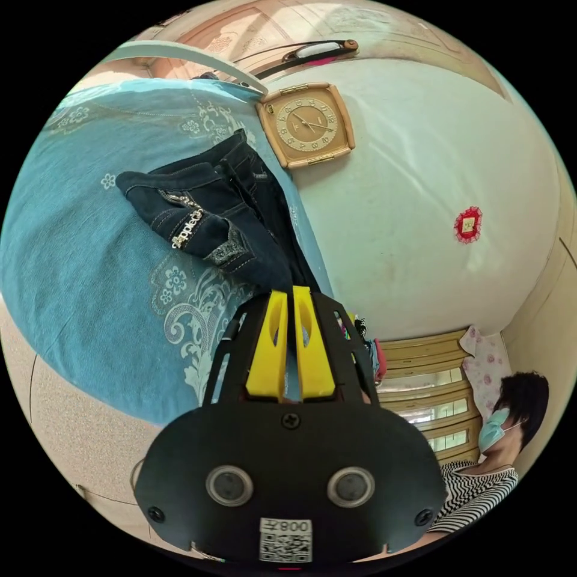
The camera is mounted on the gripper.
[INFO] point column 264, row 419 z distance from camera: 4.8 cm
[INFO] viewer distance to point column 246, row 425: 4.6 cm
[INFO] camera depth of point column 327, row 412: 5.0 cm
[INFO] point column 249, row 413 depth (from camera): 4.9 cm
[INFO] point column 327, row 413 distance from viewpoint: 4.9 cm
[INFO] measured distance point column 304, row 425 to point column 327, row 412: 0.9 cm
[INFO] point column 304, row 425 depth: 4.6 cm
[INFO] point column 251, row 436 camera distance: 4.3 cm
